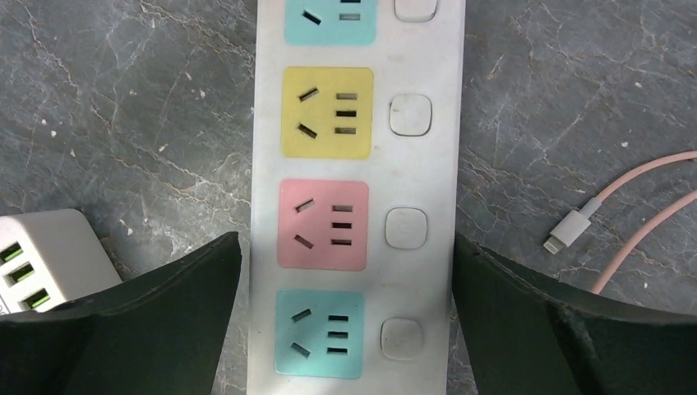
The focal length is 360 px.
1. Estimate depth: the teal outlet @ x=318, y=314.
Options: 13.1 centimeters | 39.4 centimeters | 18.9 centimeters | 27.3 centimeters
13.1 centimeters
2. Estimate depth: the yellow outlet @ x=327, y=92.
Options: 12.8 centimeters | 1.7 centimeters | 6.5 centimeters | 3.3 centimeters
12.8 centimeters
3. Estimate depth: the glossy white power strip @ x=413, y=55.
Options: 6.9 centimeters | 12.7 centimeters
12.7 centimeters
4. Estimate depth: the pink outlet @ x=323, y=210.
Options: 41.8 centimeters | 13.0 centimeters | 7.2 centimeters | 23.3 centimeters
13.0 centimeters
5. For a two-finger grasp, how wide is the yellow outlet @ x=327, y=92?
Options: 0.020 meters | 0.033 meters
0.033 meters
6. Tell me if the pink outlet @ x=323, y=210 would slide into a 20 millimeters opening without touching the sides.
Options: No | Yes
No
